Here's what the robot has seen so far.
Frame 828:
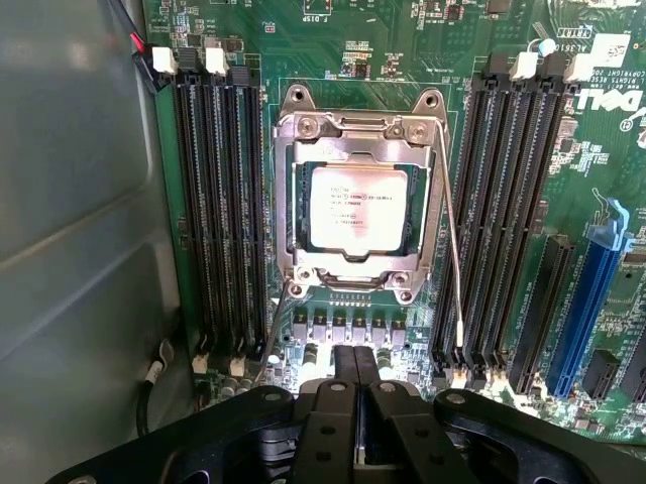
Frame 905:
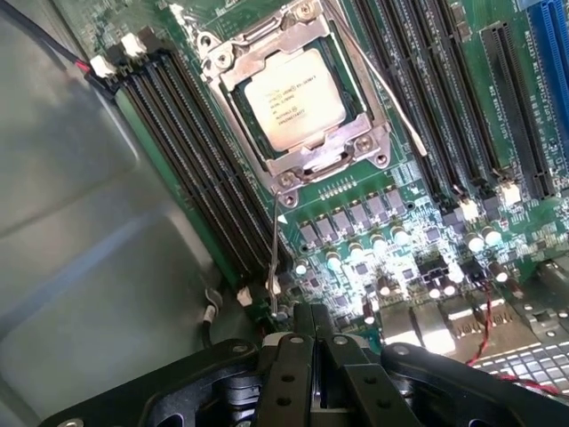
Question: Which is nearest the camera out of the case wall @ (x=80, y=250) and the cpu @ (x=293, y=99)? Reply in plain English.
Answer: The case wall, it seems.

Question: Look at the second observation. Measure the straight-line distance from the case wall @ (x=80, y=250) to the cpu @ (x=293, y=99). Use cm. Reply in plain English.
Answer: The distance is about 12.0 centimetres.

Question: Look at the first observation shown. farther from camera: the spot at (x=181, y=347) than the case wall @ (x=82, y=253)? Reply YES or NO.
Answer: YES.

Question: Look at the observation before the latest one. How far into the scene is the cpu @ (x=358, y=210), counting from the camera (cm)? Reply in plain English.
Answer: 18.1 centimetres, roughly.

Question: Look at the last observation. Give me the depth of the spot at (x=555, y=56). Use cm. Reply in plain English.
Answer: Its depth is about 15.6 centimetres.

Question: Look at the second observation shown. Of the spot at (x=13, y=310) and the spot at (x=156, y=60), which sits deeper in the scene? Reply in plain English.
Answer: The spot at (x=156, y=60) is further.

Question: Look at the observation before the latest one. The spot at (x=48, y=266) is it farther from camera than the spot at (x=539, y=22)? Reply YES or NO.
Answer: NO.

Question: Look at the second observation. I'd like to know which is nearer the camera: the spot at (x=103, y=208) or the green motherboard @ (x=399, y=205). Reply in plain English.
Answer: It's the spot at (x=103, y=208).

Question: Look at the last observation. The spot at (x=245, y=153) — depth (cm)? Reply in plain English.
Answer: Depth: 19.9 centimetres.

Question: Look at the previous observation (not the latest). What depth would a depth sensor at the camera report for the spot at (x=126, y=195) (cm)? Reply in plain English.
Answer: 16.2 centimetres.

